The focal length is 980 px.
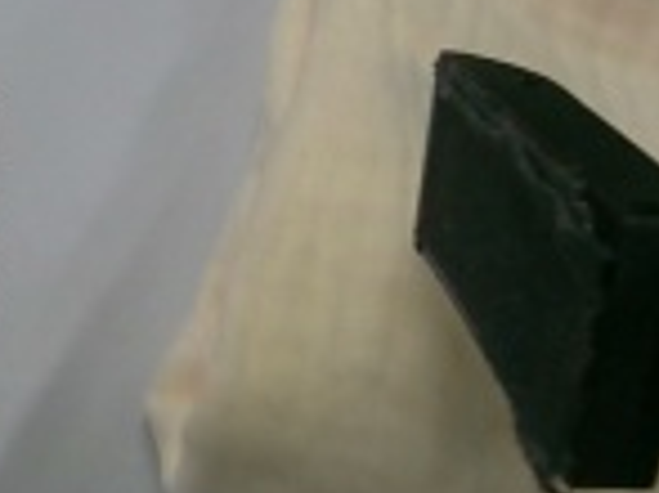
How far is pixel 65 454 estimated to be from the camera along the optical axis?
141 millimetres

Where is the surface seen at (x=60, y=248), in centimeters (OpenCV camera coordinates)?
(-4.4, 0.1, 15.7)

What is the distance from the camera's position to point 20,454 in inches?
5.50

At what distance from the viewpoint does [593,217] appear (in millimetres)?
81

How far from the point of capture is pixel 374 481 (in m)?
0.111

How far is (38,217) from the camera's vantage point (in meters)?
0.158

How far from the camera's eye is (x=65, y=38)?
0.580 feet

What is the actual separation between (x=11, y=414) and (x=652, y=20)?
0.433 ft

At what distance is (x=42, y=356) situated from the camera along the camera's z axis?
5.80 inches

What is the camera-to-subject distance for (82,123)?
169 mm

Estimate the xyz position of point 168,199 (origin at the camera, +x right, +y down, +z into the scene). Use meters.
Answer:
(-0.028, -0.008, 0.166)

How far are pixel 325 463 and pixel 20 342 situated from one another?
61 millimetres

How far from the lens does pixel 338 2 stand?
0.162m

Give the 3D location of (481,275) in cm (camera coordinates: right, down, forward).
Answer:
(1.4, 0.3, 9.7)
